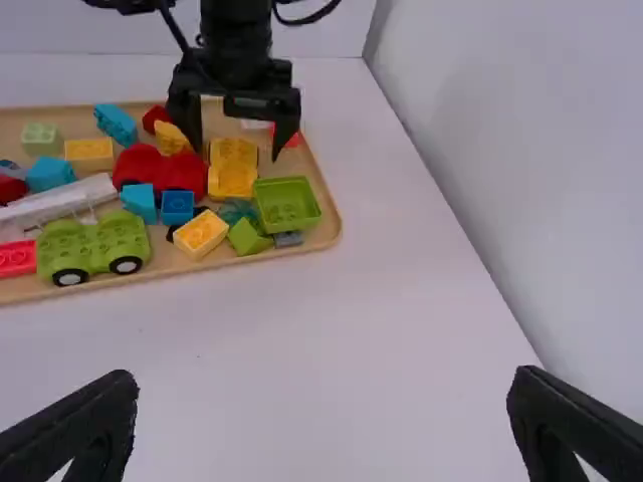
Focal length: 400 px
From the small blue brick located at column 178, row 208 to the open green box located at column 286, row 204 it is 11.6cm.
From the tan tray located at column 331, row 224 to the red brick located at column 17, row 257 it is 31.7cm.
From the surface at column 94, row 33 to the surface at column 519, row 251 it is 64.9cm.
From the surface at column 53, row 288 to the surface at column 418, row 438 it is 36.0cm.
